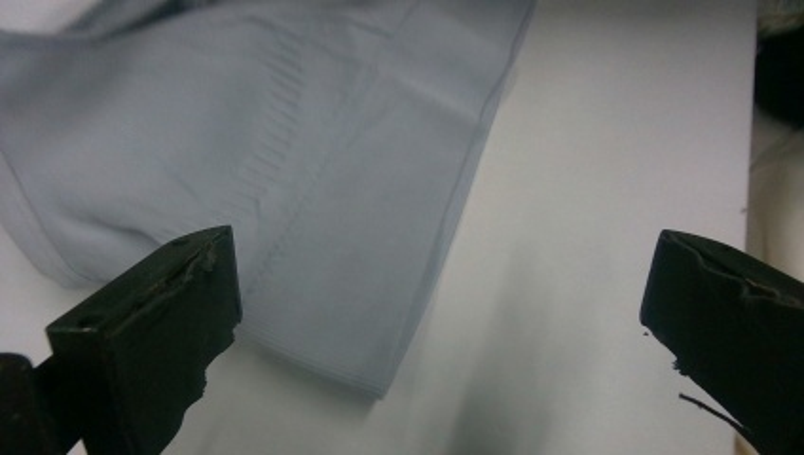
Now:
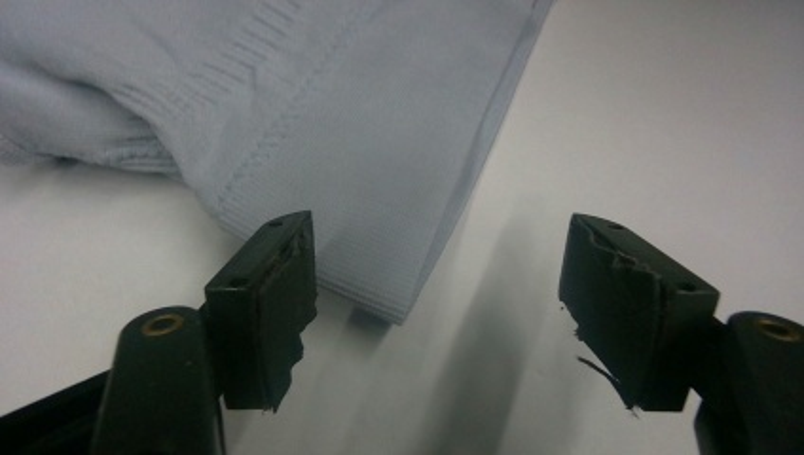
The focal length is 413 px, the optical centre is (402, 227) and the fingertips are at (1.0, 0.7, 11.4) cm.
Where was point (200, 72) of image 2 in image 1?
[217, 209]
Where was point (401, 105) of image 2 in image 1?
[374, 215]
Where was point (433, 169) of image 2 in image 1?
[401, 267]
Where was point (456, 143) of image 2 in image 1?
[420, 241]
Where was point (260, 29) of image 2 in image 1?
[261, 166]
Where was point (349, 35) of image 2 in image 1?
[330, 163]
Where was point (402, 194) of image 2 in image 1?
[377, 291]
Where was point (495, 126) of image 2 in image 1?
[455, 220]
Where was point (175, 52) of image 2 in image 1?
[198, 195]
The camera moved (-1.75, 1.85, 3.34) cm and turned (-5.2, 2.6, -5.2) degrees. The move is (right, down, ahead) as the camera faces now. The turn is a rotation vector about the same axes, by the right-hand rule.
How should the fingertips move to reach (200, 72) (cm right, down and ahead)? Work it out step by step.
Same point in image 1: (217, 209)
Lens distortion: small
Without the rotation = (217, 209) rotated by (5.2, -2.6, 5.2) degrees = (196, 152)
Parallax in y = 152 - 72 = 80 px
Pixels from centre = 152 - 227 = -75 px
Depth = (focal length × move down - pixels from centre × move ahead) / parallax = (413 × 1.85 - (-75) × 3.34) / 80 = (764.05 - (-250.5)) / 80 = 1014.55 / 80 = 12.7 cm
Right of the camera = (x - centre x) × depth / focal length = (200 - 402) × 12.7 / 413 = -6.2 cm
Down from the camera = (y - centre y) × depth / focal length = (72 - 227) × 12.7 / 413 = -4.8 cm
Offset = (right, down, depth) - fingertips = (-6.2, -4.8, 12.7) - (1.0, 0.7, 11.4) = (-7.2, -5.5, 1.3) cm
Between the fingers? no
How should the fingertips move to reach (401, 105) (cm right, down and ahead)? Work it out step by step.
Same point in image 1: (374, 215)
Lens distortion: small
Without the rotation = (374, 215) rotated by (5.2, -2.6, 5.2) degrees = (358, 174)
Parallax in y = 174 - 105 = 69 px
Pixels from centre = 174 - 227 = -53 px
Depth = (focal length × move down - pixels from centre × move ahead) / parallax = (413 × 1.85 - (-53) × 3.34) / 69 = (764.05 - (-177.02)) / 69 = 941.07 / 69 = 13.6 cm
Right of the camera = (x - centre x) × depth / focal length = (401 - 402) × 13.6 / 413 = 0.0 cm
Down from the camera = (y - centre y) × depth / focal length = (105 - 227) × 13.6 / 413 = -4.0 cm
Offset = (right, down, depth) - fingertips = (0.0, -4.0, 13.6) - (1.0, 0.7, 11.4) = (-1.0, -4.7, 2.2) cm
Between the fingers? no
